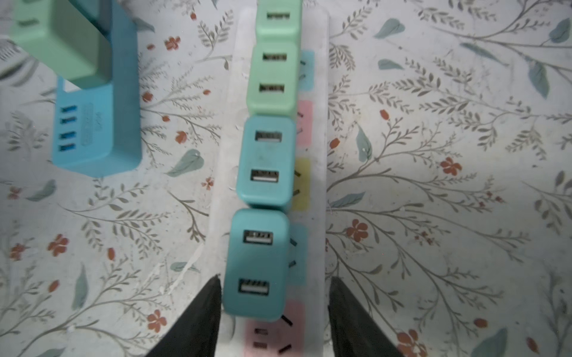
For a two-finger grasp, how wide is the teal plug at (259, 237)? The teal plug at (259, 237): about 25 mm.
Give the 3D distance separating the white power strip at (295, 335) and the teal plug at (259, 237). Close to 72 mm.
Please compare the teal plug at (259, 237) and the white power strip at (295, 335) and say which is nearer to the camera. It's the teal plug.
